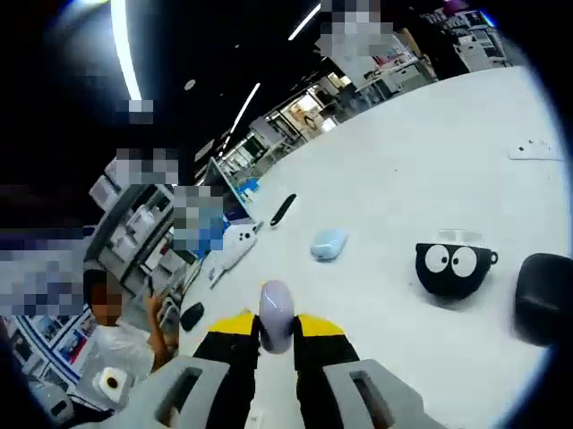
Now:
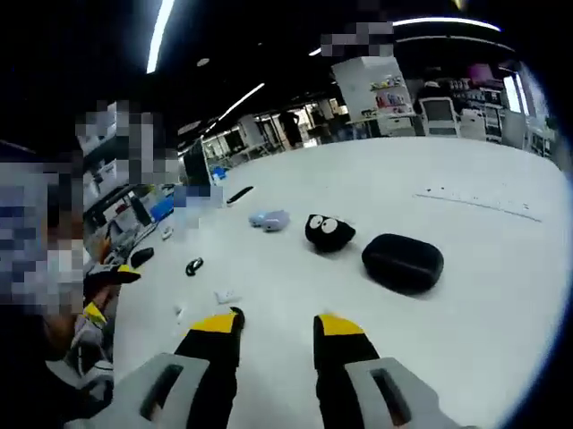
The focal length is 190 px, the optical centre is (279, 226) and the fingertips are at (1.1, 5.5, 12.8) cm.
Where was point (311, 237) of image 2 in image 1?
[430, 284]
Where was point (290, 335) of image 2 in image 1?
out of view
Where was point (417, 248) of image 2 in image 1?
out of view
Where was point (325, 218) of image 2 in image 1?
[451, 249]
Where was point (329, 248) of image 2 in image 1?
[458, 293]
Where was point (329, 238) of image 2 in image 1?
[463, 281]
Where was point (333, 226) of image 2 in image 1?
[471, 264]
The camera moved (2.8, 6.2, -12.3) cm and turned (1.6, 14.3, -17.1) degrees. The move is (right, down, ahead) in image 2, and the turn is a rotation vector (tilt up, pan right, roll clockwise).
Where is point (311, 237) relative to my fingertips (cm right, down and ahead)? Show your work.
Match in image 1: (430, 284)
Lens distortion: too large to triangulate
Depth by eye ≈ 25.1 cm
Right of the camera = (x − centre x) × depth / focal length = (311 − 279) × 25.1 / 190 = 4.2 cm
Down from the camera = (y − centre y) × depth / focal length = (237 − 226) × 25.1 / 190 = 1.5 cm
Offset = (right, down, depth) − fingertips = (4.2, 1.5, 25.1) − (1.1, 5.5, 12.8) = (3.1, -4.0, 12.3) cm
Would closing now pinch that exact spot? no
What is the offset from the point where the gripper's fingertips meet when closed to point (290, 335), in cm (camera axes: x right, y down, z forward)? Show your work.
Match in image 1: out of view, so can't triangulate
Depth by eye ≈ 15.8 cm
Right of the camera ≈ 1.0 cm
Down from the camera ≈ 10.4 cm
Offset = (right, down, depth) − fingertips = (1.0, 10.4, 15.8) − (1.1, 5.5, 12.8) = (-0.1, 4.9, 3.0) cm
Would closing now pinch that exact spot? no
